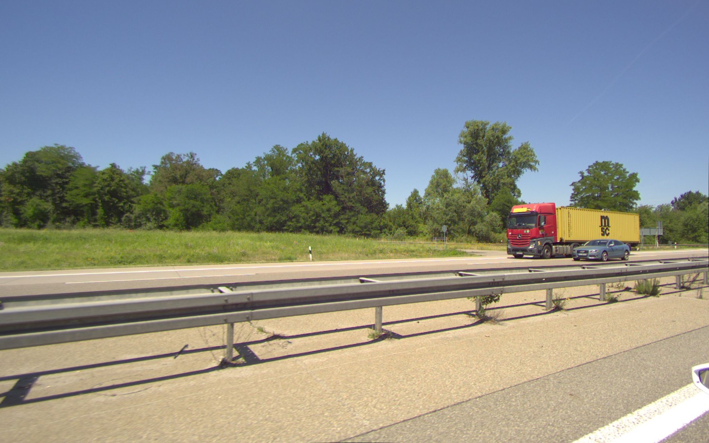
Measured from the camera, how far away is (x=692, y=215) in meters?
77.2

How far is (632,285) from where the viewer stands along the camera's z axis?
9172 mm

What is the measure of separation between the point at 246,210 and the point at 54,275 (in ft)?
217

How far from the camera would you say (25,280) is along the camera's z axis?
37.9 feet

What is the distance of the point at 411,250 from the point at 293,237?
1074 centimetres

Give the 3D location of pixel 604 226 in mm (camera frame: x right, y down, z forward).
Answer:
(20818, 161, 30568)

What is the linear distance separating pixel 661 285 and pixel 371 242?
1018 inches

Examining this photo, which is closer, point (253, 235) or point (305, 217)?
point (253, 235)

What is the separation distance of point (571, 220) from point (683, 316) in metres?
24.1

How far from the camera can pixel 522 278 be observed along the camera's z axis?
20.4ft

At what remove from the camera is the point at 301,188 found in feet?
260

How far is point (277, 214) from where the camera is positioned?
7491cm

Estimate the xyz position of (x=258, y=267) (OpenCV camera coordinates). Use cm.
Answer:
(-442, 185, 1629)

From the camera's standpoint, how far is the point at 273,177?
78.3m

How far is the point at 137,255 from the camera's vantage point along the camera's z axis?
74.1ft

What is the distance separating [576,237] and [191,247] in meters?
29.4

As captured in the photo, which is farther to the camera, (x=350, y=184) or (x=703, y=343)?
(x=350, y=184)

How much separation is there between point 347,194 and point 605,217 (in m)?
52.5

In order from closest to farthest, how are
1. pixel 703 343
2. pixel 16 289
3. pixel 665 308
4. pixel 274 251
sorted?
pixel 703 343, pixel 665 308, pixel 16 289, pixel 274 251

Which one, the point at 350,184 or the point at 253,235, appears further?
the point at 350,184

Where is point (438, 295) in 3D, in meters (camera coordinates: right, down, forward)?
(1.16, 0.97, 5.18)

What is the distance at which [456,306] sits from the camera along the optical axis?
6887mm

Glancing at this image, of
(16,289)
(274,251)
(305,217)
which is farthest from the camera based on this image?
(305,217)
